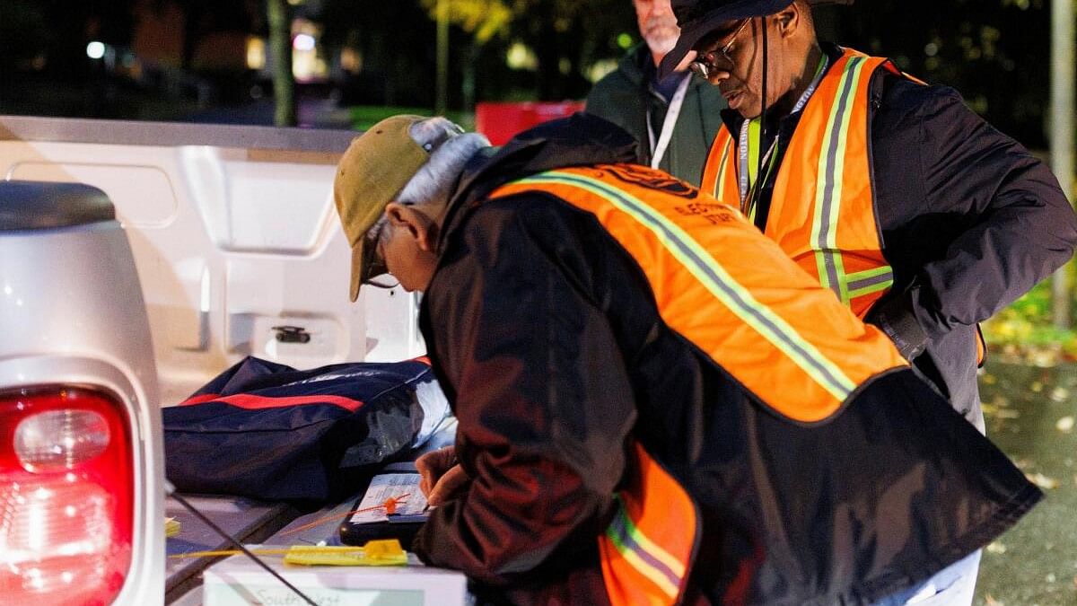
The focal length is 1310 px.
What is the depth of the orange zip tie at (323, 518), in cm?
274.8
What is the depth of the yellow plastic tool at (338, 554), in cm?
215.2
